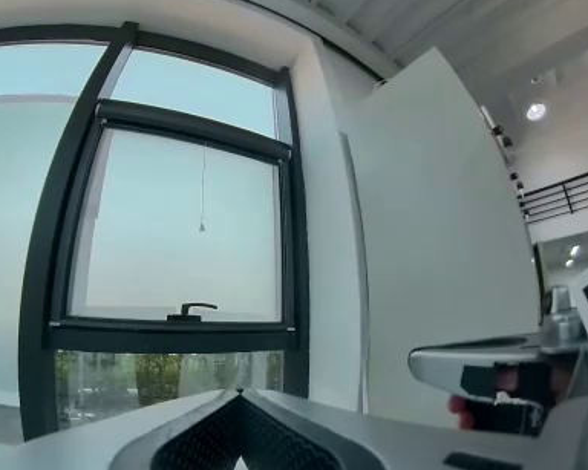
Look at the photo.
Tell me the distance from the viewpoint to the surface at <331, 159>.

~37.1 inches

Tell me the distance from the viewpoint to the surface at <403, 273>.

~23.5 inches

Tell me the distance from the viewpoint to the surface at <343, 392>.

~25.2 inches

Tell me the distance from the viewpoint to the surface at <219, 212>.

~35.8 inches

Tell me the distance from the viewpoint to the surface at <65, 337>.

~15.9 inches

Tell me the distance from the viewpoint to the surface at <300, 205>.

~40.6 inches

